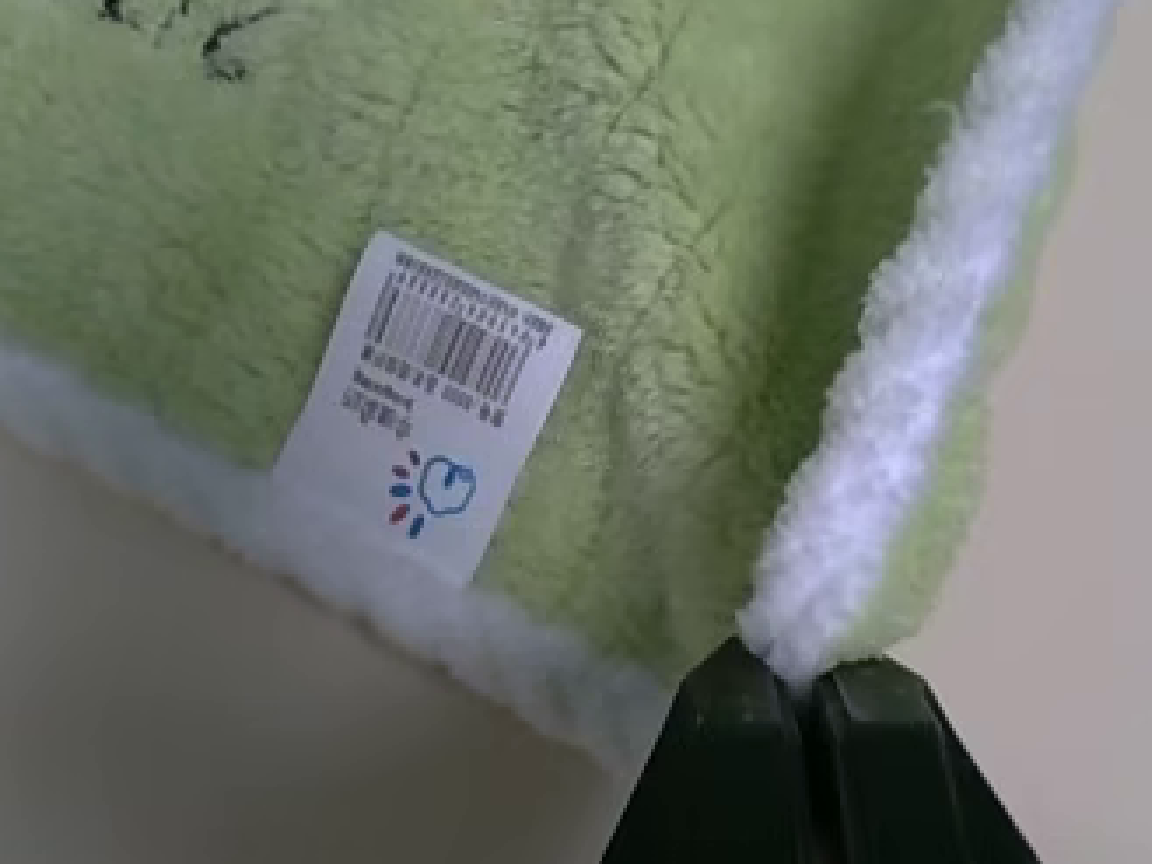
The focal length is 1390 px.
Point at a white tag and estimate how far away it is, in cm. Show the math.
Position in the image: (432, 397)
Endpoints: (322, 364), (526, 458)
Apparent size = √((526 − 322)² + (458 − 364)²) = 225 px
Physical size ≈ 2.4 cm
Depth = focal length × physical size / apparent size = 1390 × 2.4 / 225 = 14.8 cm
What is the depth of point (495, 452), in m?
0.16
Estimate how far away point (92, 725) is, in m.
0.17
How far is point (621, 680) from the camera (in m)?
0.16
